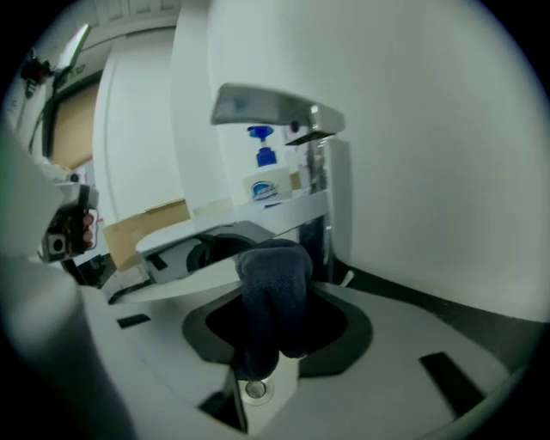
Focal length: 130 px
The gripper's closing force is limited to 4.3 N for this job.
Q: distance between the spot at x=367, y=217 and the spot at x=271, y=172? Measure in cm. Roughly is fine.
=> 13 cm
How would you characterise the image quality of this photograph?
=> The image is somewhat soft, with strong fisheye distortion and dark corners.
Find the real distance, not the image one, between the spot at x=349, y=148 and the spot at x=277, y=164. Measure in cm. Roughly is fine.
=> 9 cm
Give me the direct distance from the spot at x=193, y=187 to the dark blue cloth at x=273, y=292. Measure in cm. Roughly is fine.
=> 58 cm
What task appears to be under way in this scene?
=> A dark blue cloth appears to be being handled at a sink, possibly to clean it.
How far back from the lens is the spot at x=377, y=238? Measure in cm. Roughly is fine.
=> 14 cm
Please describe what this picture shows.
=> The picture is a wide-angle view of a pale surface beside a metallic faucet, with a dark blue cloth-like item in the centre, a pump bottle with a blue top behind it, and white walls around.
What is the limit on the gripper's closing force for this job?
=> The gripper's closing force is limited to 4.3 N.
